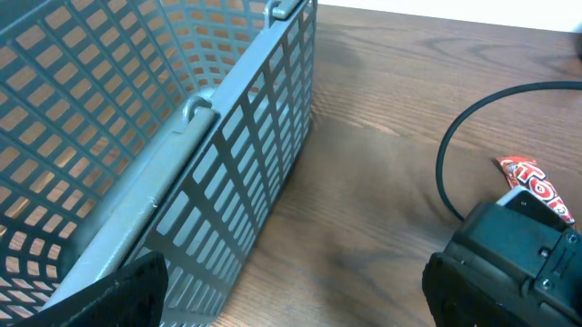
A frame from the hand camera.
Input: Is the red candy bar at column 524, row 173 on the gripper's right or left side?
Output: right
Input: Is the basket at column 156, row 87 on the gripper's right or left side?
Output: left
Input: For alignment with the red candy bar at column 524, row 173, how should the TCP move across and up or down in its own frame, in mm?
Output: right by 308 millimeters, then down by 111 millimeters
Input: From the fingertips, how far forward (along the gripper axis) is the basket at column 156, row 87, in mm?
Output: 381 millimeters
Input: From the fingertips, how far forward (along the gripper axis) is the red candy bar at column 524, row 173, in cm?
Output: 27.4 centimeters
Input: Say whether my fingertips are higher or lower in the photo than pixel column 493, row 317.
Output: higher
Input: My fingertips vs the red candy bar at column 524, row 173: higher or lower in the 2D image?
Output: lower
